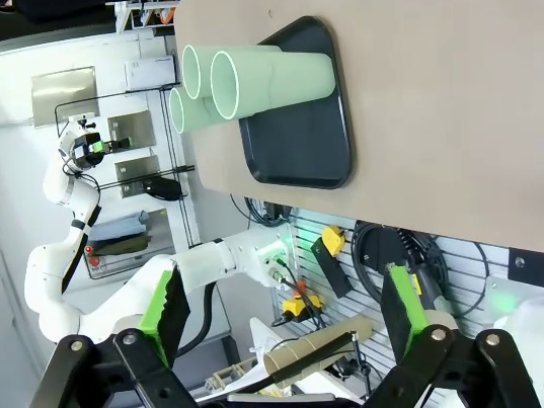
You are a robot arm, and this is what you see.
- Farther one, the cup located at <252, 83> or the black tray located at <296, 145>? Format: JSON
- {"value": "black tray"}
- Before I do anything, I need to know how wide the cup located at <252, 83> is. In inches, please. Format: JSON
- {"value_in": 2.8}
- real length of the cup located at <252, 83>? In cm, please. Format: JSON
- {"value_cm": 16.7}
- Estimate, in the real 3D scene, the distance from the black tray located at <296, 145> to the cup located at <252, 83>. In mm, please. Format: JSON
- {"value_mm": 216}
